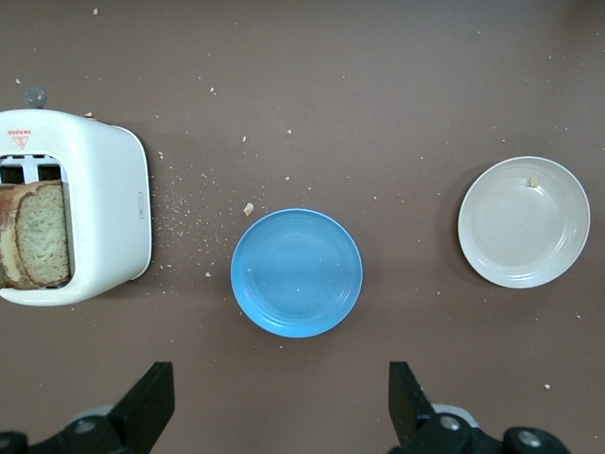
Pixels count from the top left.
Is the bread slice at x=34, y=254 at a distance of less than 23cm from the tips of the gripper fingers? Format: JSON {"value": false}
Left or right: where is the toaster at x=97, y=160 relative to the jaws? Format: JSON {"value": "left"}
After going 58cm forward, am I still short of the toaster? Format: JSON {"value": false}
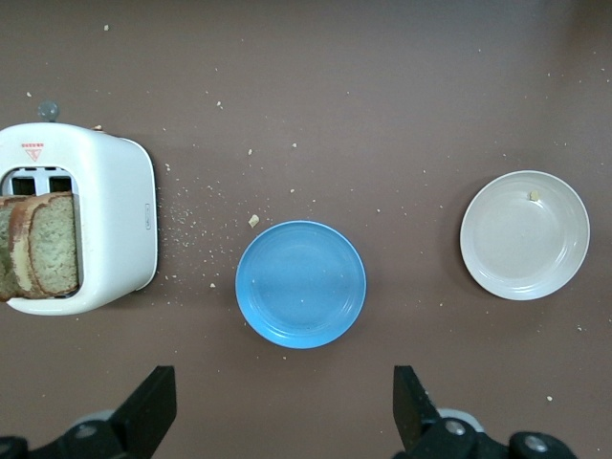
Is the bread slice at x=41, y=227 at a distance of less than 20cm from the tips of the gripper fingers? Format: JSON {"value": false}
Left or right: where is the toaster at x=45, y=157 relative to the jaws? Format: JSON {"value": "left"}
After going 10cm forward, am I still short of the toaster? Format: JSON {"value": true}
